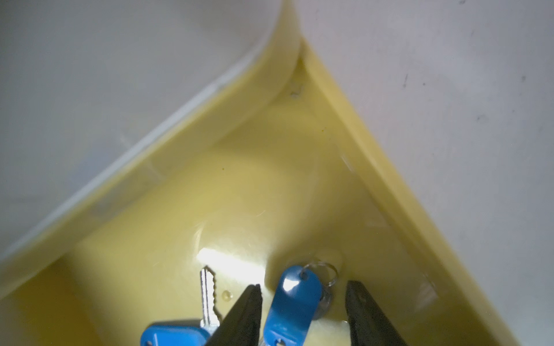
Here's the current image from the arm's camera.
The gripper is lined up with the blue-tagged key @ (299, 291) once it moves 0.3 centimetres to the right and 0.0 centimetres down.
